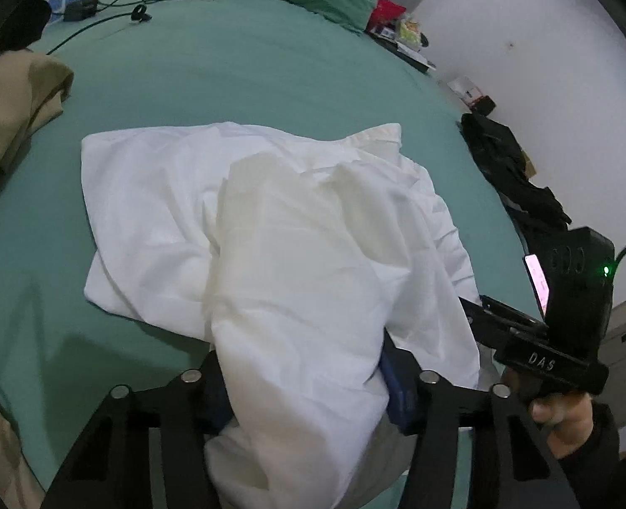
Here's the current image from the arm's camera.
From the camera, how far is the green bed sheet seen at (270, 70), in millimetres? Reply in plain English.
Approximately 234 millimeters.
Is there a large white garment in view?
yes
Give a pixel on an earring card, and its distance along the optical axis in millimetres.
I can't spot any earring card.
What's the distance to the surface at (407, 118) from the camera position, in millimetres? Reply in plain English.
I'd say 371 millimeters.
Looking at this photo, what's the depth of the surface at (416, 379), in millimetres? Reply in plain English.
Estimated at 74 millimeters.
